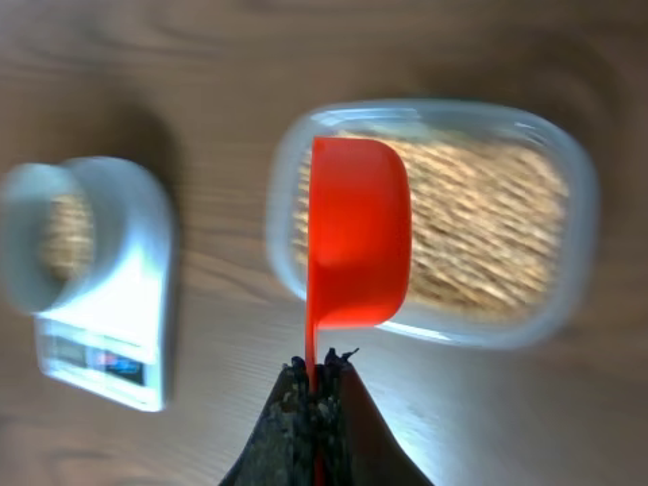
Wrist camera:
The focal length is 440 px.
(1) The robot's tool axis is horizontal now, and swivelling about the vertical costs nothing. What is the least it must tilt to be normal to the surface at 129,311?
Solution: 81°
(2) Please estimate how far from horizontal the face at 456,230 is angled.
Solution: 2°
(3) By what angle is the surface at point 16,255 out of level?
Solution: 79°
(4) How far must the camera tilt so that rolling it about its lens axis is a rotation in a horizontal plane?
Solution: 24°
